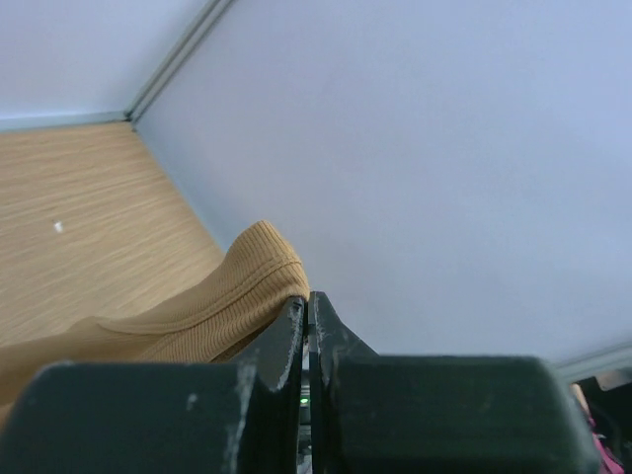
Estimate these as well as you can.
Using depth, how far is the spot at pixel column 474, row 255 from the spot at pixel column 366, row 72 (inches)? roughly 16 inches
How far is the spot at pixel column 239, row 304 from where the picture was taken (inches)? roughly 6 inches
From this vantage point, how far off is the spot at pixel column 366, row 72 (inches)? roughly 29 inches
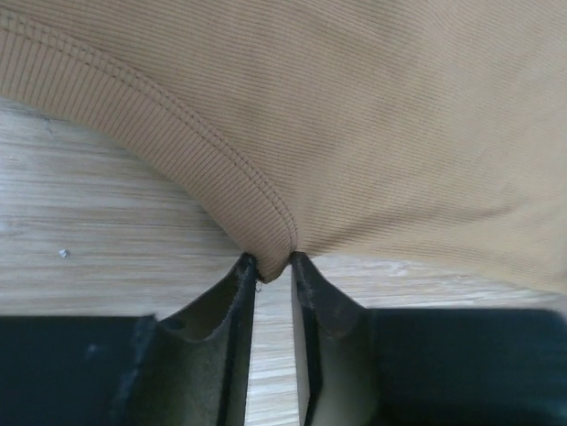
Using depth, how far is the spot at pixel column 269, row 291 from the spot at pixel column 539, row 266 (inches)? roughly 7 inches
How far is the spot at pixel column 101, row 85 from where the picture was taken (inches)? roughly 4 inches
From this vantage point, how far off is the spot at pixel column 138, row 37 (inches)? roughly 4 inches
